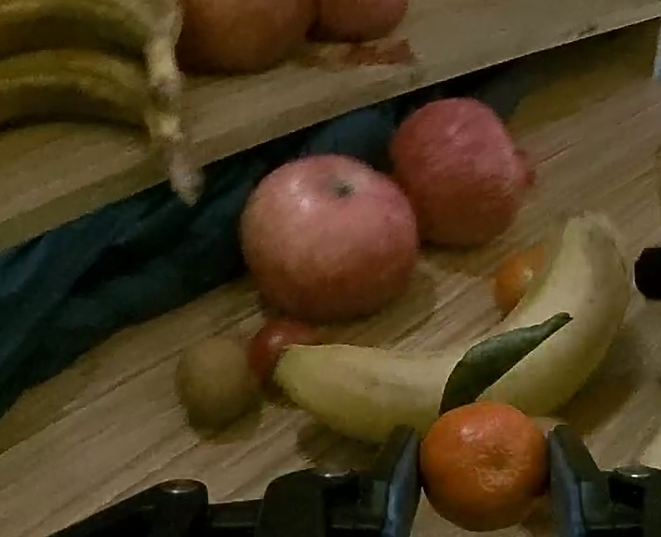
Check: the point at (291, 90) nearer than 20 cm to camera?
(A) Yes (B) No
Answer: B
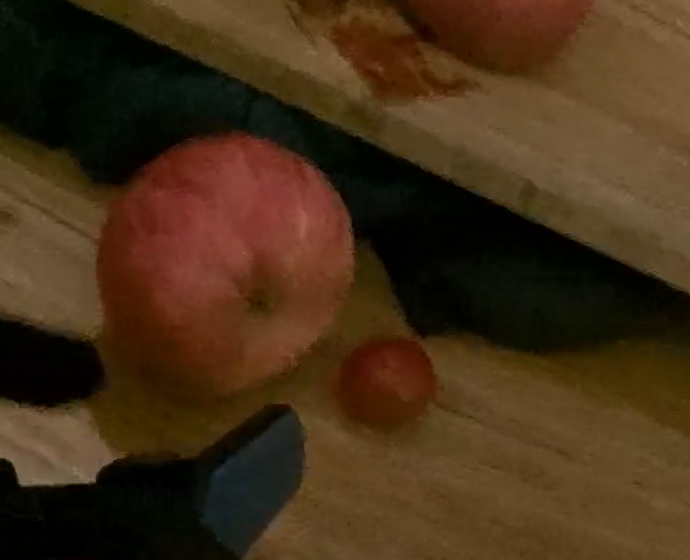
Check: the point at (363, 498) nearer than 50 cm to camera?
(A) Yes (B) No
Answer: A
